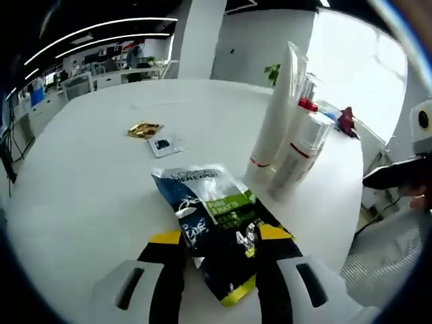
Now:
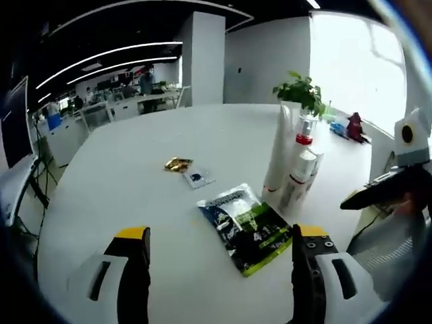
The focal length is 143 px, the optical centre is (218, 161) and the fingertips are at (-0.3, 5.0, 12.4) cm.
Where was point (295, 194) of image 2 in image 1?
[297, 172]
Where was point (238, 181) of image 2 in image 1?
[215, 159]
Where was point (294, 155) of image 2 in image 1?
[298, 118]
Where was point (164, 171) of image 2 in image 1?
[127, 136]
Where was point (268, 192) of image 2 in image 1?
[256, 169]
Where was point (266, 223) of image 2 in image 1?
[254, 218]
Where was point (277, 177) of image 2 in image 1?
[272, 148]
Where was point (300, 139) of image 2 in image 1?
[304, 102]
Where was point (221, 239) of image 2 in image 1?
[182, 233]
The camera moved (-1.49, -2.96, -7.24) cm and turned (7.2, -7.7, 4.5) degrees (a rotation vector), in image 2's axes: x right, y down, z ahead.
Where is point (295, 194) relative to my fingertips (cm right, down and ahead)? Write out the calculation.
Match in image 1: (297, 172)
Lens distortion: too large to triangulate
Estimated depth ≈ 20.2 cm
Right of the camera ≈ 12.4 cm
Down from the camera ≈ 5.4 cm
From the fingertips = (right, down, depth) − fingertips = (12.4, 5.4, 20.2) − (-0.3, 5.0, 12.4) = (12.7, 0.4, 7.8) cm
Between the fingers? no
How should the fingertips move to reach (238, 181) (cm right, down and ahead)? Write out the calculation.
Match in image 1: (215, 159)
Lens distortion: small
With the camera's turn undone = (215, 159) rotated by (-7.2, 7.7, -4.5) degrees = (235, 177)
Shift in y = 177 − 181 = -4 px, too small to triangulate
Estimated depth ≈ 31.7 cm
Right of the camera = (x − centre x) × depth ÷ focal length = (238 − 218) × 31.7 ÷ 143 = 4.4 cm
Down from the camera = (y − centre y) × depth ÷ focal length = (181 − 161) × 31.7 ÷ 143 = 4.4 cm
From the fingertips = (right, down, depth) − fingertips = (4.4, 4.4, 31.7) − (-0.3, 5.0, 12.4) = (4.7, -0.6, 19.3) cm
Between the fingers? no
